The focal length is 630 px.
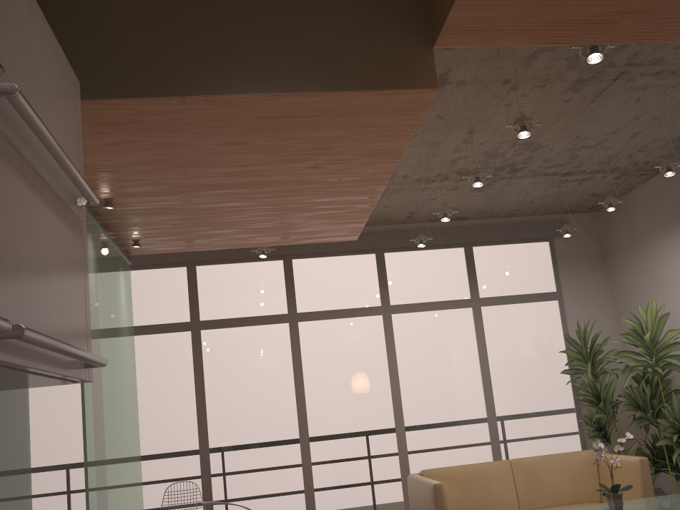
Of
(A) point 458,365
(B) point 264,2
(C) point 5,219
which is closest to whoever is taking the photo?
(C) point 5,219

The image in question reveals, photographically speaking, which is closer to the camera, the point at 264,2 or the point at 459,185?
the point at 264,2

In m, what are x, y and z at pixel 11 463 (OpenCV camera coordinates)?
(-1.00, 0.63, 1.87)

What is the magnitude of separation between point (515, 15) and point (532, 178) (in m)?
3.83

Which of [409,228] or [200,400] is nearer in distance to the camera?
[200,400]

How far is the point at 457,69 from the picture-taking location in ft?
13.1

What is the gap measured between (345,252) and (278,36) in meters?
4.49

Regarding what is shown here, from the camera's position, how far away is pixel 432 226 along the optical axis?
7171mm

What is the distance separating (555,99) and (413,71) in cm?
233

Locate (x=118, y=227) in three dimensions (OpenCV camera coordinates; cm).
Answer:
(-132, -16, 380)

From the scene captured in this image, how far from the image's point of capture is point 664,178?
6.27 metres

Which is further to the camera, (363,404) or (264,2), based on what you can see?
(363,404)

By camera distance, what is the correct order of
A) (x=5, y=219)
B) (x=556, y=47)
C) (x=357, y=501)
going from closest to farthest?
(x=5, y=219), (x=556, y=47), (x=357, y=501)

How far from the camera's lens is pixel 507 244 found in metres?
7.22

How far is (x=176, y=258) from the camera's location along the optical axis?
6.66m

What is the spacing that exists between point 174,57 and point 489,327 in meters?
5.26

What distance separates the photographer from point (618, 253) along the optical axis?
279 inches

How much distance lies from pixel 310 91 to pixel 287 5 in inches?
14.5

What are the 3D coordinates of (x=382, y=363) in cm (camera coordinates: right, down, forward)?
(46, 116, 669)

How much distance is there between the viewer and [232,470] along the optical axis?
20.4 ft

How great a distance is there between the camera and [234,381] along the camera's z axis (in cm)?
645

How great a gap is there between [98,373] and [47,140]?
2294 millimetres

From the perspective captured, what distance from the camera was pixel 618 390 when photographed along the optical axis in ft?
22.8
